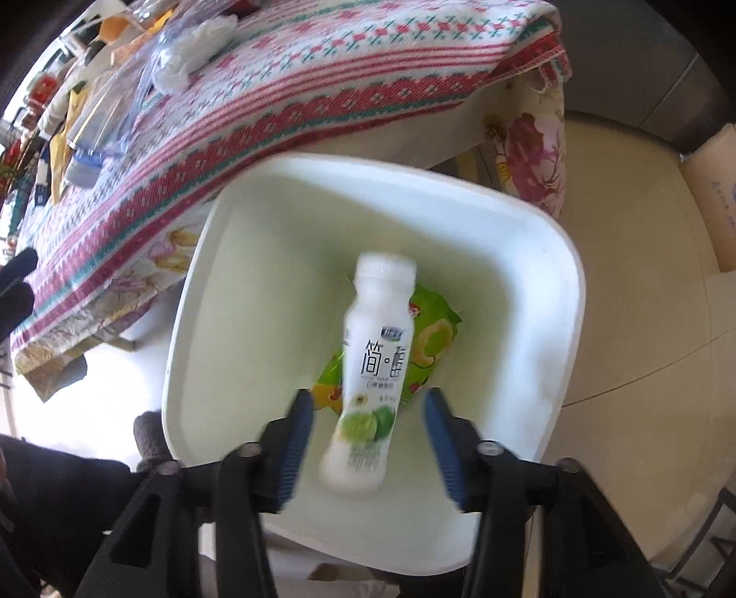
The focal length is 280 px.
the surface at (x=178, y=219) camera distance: 15.2 centimetres
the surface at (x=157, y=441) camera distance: 38.0 centimetres
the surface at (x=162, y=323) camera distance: 45.0 centimetres
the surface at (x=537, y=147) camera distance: 18.3 centimetres
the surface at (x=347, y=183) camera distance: 15.1 centimetres
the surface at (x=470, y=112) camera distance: 18.7 centimetres
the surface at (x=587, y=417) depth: 34.0 centimetres
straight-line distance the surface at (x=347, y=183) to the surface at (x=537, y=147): 18.2 centimetres
